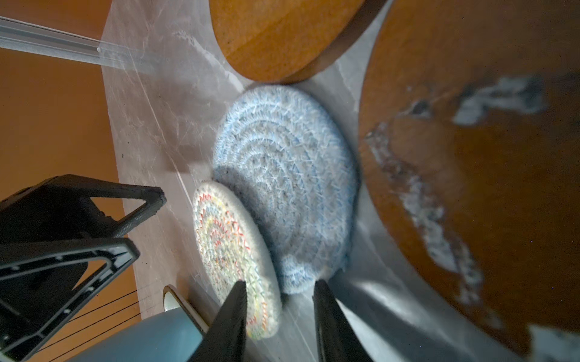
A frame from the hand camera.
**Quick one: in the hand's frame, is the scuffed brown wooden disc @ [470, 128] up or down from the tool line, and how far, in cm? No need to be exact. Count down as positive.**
-8

